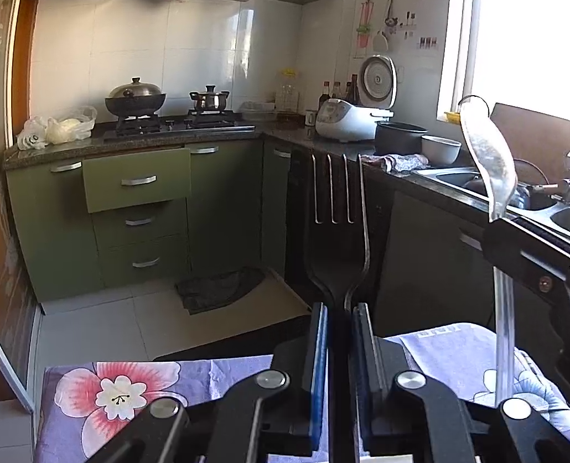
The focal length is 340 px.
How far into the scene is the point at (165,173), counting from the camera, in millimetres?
1384 millimetres.

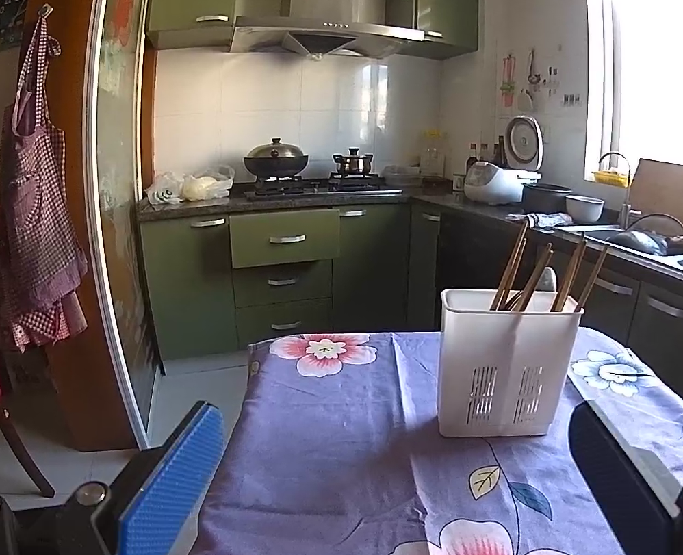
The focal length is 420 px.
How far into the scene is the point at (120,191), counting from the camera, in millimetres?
1473 millimetres.

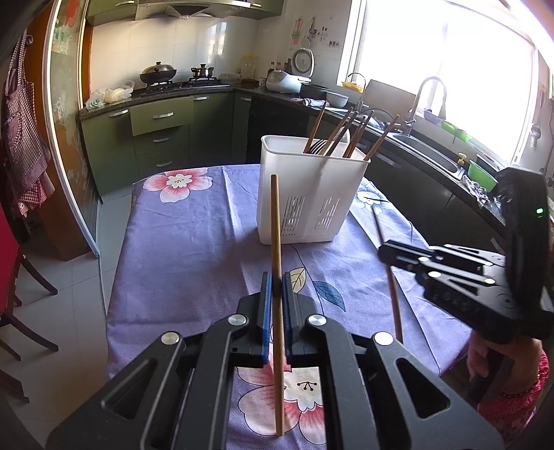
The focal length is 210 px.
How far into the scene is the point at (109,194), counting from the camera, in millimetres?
1393 millimetres.

